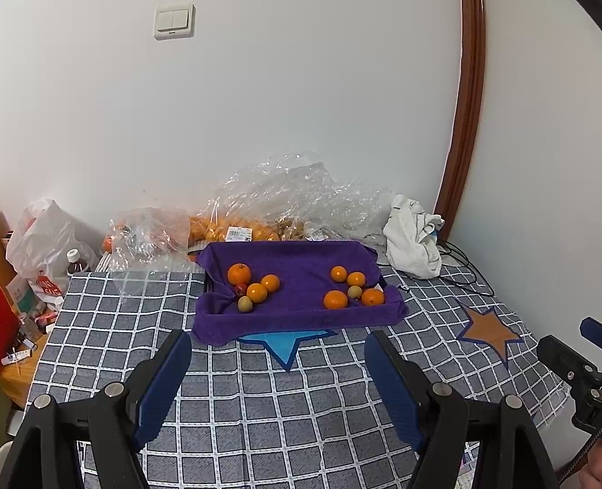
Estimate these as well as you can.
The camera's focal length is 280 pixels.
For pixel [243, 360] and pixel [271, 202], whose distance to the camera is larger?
Pixel [271, 202]

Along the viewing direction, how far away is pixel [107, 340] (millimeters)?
Approximately 328 mm

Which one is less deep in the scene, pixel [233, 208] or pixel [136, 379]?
Pixel [136, 379]

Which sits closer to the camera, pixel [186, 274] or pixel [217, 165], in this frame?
Pixel [186, 274]

